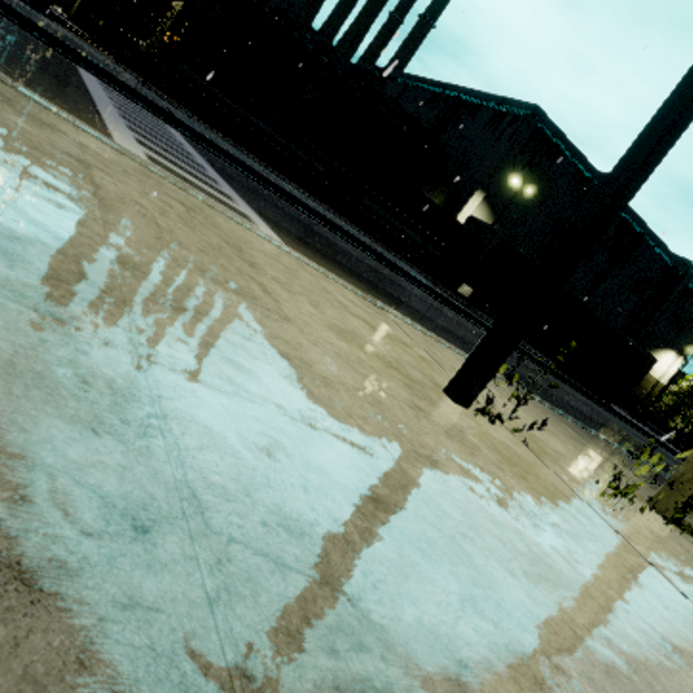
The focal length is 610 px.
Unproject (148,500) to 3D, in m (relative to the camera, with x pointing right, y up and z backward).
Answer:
(-0.43, -0.33, -1.34)

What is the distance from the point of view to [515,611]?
83.9 inches

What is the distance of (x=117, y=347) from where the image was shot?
73.6 inches

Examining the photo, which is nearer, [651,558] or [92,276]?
[92,276]

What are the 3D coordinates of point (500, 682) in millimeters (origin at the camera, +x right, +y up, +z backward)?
(388, -849, -1676)

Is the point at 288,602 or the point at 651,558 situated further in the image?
the point at 651,558

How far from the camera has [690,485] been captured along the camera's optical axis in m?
6.63

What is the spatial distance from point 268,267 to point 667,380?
264ft

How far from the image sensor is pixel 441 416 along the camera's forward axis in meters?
4.07

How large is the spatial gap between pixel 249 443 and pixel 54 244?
1129 mm

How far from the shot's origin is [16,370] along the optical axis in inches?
55.9

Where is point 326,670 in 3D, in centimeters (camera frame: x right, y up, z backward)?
(-4, -63, -127)

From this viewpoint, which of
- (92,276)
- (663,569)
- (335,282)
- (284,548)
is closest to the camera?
(284,548)

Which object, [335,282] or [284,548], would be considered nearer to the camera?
[284,548]

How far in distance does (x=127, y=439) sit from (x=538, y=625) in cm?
151

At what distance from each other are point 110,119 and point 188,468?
8901 mm

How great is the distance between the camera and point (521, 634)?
6.59 feet

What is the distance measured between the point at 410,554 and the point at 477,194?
50983 mm

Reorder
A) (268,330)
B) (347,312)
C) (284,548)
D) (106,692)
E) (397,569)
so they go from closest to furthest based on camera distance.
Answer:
(106,692)
(284,548)
(397,569)
(268,330)
(347,312)

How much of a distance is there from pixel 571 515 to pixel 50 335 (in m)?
3.36

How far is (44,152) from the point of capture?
341cm

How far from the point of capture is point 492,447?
4279 millimetres

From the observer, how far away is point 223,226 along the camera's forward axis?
16.8 ft
